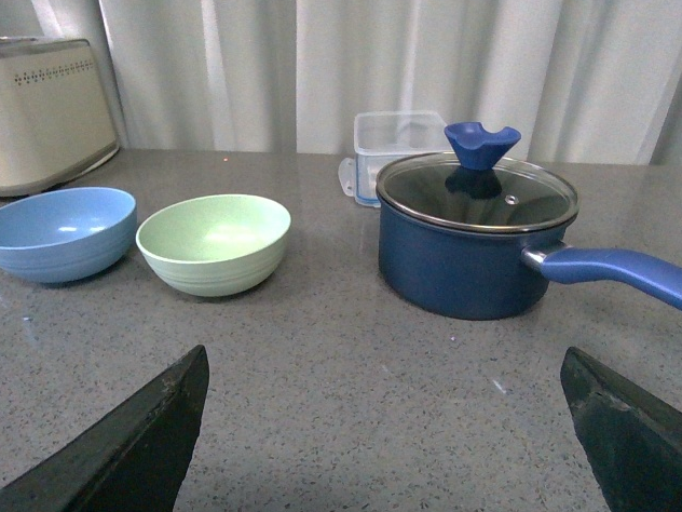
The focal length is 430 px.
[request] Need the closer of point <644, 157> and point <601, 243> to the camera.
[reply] point <601, 243>
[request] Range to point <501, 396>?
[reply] roughly 11.2 inches
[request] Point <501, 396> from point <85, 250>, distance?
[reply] roughly 13.9 inches
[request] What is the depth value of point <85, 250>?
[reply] roughly 14.5 inches
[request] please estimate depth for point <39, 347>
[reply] roughly 12.9 inches
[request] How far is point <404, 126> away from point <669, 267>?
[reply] roughly 20.6 inches
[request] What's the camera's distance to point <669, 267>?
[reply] roughly 9.6 inches
